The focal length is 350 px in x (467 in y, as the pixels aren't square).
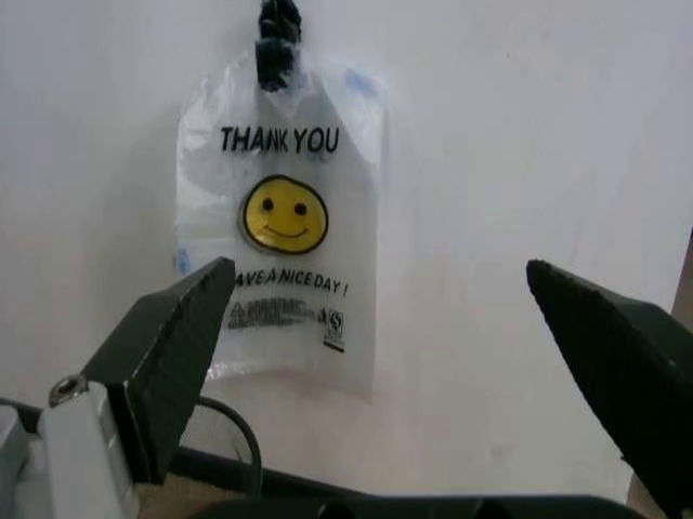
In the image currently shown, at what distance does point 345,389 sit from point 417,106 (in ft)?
0.997

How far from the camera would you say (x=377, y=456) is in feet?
1.923

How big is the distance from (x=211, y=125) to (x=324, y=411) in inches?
14.79

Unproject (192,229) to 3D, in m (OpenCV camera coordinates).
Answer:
(-0.205, -0.035, 0.484)

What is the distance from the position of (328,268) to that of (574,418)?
39.0 cm

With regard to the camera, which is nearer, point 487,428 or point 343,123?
point 343,123

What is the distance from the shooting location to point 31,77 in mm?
585

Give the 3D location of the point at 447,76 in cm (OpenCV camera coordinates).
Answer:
(13.6, -17.8, 44.3)

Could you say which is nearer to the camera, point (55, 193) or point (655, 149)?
point (655, 149)

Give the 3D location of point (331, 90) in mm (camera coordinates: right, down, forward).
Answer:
(-11, -162, 439)

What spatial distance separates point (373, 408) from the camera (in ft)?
1.855

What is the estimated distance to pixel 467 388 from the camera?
0.526m

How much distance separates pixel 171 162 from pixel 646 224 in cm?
66.7

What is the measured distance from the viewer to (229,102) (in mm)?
466

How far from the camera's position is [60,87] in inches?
22.71

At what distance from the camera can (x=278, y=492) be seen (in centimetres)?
62.3

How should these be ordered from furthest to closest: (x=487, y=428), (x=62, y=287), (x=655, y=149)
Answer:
(x=62, y=287)
(x=487, y=428)
(x=655, y=149)

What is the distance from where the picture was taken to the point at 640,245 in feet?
1.427

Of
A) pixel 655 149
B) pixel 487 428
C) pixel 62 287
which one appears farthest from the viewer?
pixel 62 287

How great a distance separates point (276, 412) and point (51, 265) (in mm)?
486

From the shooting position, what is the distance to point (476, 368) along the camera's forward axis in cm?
51.6

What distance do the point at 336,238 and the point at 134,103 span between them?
36.9 centimetres
